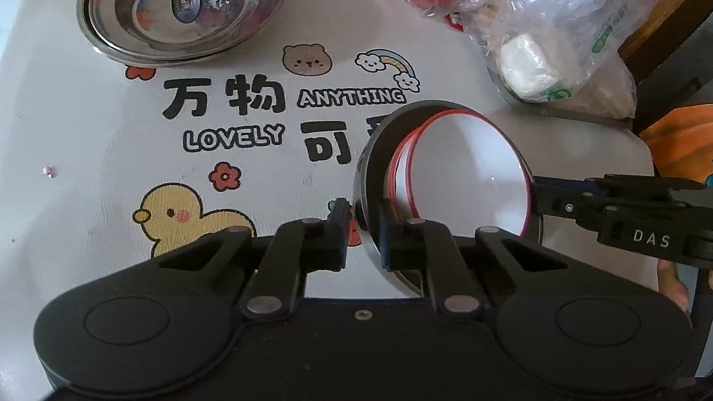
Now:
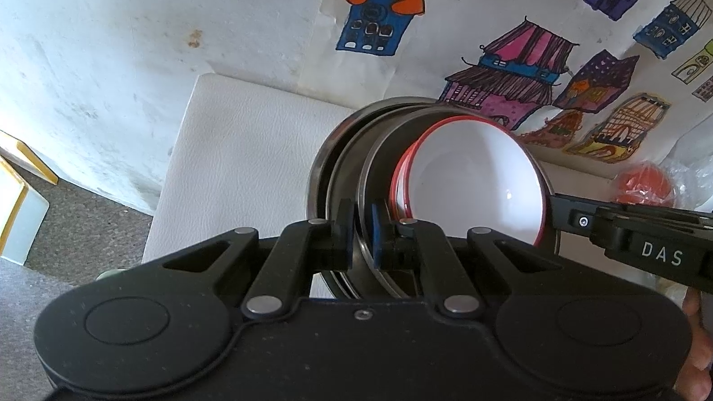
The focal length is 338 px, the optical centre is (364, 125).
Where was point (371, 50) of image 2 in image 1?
out of view
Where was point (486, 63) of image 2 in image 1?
out of view
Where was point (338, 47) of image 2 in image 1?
out of view
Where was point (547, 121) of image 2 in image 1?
out of view
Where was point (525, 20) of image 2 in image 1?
out of view
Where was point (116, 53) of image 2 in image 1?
out of view
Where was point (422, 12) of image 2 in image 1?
out of view
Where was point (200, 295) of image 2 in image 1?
on the gripper
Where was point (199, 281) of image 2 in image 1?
on the gripper
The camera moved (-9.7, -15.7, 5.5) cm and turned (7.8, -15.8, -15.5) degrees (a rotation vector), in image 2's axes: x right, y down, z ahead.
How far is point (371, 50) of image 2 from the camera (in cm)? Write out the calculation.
Match in image 1: out of view, so can't triangulate
Depth ≈ 20.9 cm
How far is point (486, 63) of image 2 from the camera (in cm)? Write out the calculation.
Match in image 1: out of view, so can't triangulate
Depth ≈ 20.3 cm
